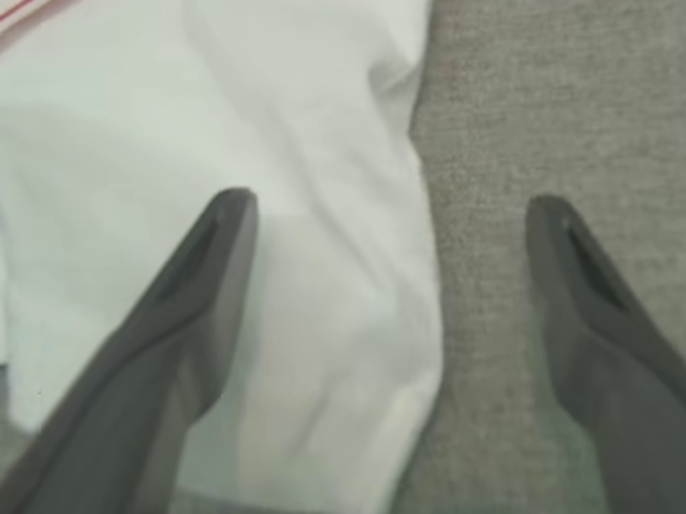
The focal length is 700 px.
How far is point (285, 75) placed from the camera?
121mm

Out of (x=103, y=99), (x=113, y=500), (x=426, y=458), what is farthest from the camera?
(x=103, y=99)

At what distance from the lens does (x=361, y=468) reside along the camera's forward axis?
10.6 cm

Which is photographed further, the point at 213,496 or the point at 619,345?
the point at 213,496

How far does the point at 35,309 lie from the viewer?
0.12m

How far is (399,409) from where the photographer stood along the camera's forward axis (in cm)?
10.5

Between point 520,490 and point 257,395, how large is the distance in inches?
1.64

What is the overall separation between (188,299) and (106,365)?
0.043ft

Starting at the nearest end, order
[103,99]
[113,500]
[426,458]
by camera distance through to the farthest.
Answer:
[113,500] < [426,458] < [103,99]

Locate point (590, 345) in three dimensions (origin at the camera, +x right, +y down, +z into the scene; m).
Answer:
(0.029, 0.010, 0.080)

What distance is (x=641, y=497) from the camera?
68 mm

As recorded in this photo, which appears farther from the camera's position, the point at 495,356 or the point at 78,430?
the point at 495,356

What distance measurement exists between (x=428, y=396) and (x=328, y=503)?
0.84 inches

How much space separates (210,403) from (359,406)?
25mm

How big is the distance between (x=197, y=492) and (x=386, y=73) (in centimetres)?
7.4

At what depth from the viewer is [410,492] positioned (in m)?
0.10

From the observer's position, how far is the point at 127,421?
0.245 feet

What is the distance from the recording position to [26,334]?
0.12m

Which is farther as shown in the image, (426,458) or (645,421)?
(426,458)

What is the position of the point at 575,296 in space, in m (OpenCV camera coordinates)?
(0.029, 0.005, 0.085)

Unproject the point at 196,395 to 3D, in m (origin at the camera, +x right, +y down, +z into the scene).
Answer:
(-0.018, 0.017, 0.088)

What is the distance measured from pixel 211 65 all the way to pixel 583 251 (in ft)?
0.25

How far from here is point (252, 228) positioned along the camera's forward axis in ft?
0.35
